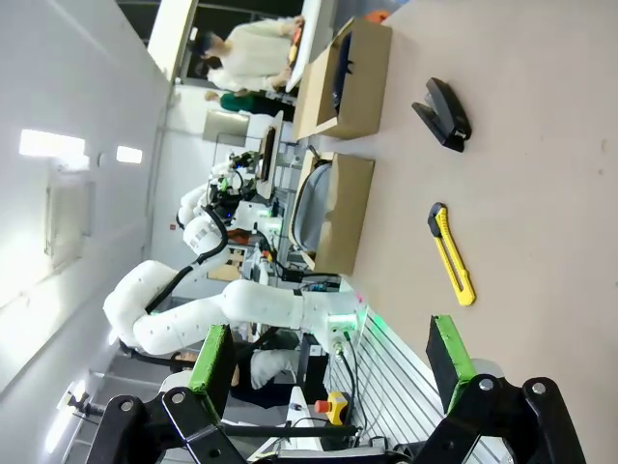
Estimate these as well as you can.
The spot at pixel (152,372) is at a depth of 12.5 ft.
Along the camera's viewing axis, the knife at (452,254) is 1.3 ft out.
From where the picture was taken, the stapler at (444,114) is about 1.3 ft away.
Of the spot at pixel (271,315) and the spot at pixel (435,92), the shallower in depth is the spot at pixel (435,92).
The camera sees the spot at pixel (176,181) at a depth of 19.3 ft.
